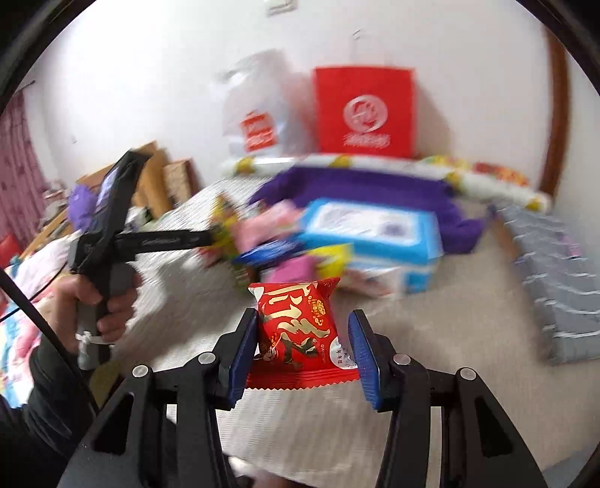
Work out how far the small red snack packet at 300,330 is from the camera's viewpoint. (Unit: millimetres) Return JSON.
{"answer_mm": 100}
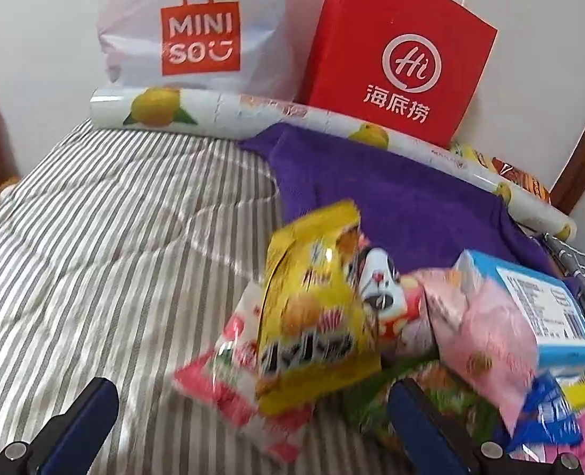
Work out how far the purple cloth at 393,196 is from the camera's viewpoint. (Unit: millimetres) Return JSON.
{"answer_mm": 360}
